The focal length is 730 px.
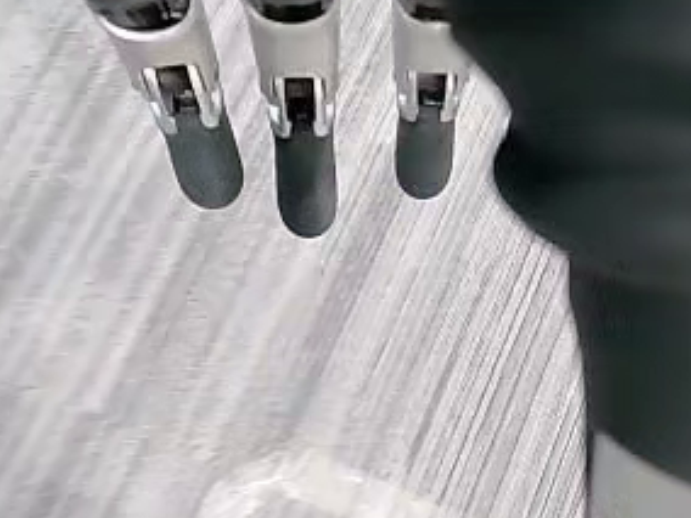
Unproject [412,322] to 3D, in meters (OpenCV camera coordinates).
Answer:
(0.057, 0.054, 0.617)

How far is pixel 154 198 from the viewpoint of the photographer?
1.770 ft

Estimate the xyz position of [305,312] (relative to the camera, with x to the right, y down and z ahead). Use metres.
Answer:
(-0.032, 0.042, 0.576)

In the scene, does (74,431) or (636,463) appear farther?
(74,431)

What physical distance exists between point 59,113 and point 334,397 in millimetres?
292

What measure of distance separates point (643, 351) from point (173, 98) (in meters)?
0.102

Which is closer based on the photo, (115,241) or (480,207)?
(115,241)

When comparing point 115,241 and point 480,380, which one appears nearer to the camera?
point 115,241

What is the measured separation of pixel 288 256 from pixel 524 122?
0.514 meters

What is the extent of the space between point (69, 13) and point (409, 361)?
368 millimetres

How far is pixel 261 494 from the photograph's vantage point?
54.9cm

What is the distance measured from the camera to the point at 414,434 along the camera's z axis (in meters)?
0.608

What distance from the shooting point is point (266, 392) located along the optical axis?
0.557 metres

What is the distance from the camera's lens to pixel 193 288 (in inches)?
21.38

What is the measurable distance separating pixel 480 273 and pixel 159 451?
0.314m

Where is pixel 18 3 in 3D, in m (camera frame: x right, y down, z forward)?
(-0.226, -0.175, 0.521)

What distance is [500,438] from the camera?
0.649m

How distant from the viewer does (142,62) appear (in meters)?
0.128

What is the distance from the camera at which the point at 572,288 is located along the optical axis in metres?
0.069

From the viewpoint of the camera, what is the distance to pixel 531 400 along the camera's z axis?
669mm

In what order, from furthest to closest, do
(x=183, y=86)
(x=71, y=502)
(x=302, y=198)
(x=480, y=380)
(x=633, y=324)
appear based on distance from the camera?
(x=480, y=380) → (x=71, y=502) → (x=302, y=198) → (x=183, y=86) → (x=633, y=324)

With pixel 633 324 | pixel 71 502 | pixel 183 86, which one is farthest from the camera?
pixel 71 502
